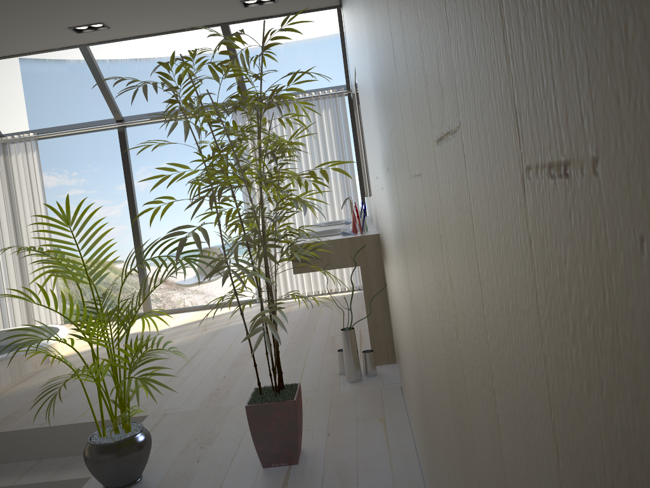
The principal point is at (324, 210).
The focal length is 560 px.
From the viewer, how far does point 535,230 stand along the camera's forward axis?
0.36 meters

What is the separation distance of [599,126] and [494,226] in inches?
8.9

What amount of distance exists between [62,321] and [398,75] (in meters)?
5.96

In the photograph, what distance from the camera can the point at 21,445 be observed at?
3037 millimetres

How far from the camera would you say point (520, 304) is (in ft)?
1.38

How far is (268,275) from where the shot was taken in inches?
90.4

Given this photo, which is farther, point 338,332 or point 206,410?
point 338,332

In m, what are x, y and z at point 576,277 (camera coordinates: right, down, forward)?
(0.14, 0.04, 0.30)

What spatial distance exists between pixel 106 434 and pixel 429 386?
61.1 inches

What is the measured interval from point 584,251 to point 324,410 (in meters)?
2.64

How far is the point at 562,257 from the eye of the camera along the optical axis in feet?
1.05

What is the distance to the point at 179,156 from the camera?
15999mm

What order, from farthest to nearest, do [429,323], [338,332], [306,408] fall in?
[338,332] → [306,408] → [429,323]

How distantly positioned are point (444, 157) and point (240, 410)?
8.31ft

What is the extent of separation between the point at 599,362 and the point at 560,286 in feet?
0.18

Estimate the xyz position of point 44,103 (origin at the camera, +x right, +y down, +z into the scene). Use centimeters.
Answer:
(-728, -275, 1457)

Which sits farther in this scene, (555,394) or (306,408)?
(306,408)

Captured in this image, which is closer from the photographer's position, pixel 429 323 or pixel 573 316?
pixel 573 316

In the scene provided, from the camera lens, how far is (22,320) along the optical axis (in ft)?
19.6

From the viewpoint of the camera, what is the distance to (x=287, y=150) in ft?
7.48

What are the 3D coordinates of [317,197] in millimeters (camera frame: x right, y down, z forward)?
(-82, -134, 5810)

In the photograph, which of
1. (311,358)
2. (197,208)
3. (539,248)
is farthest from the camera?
(311,358)

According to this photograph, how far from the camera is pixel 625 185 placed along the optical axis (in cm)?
23
